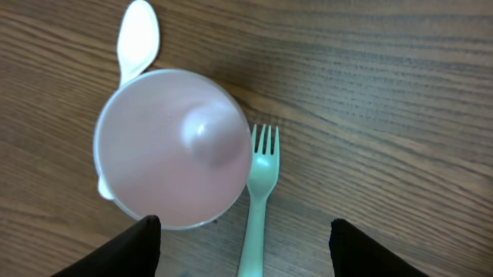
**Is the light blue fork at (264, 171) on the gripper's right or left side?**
right

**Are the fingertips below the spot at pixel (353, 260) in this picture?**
no

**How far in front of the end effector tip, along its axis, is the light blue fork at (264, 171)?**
approx. 8.9 cm

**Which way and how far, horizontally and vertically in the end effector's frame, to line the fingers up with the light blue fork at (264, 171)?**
right 1.4 cm and down 3.3 cm

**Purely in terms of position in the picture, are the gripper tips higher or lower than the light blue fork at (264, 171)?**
lower

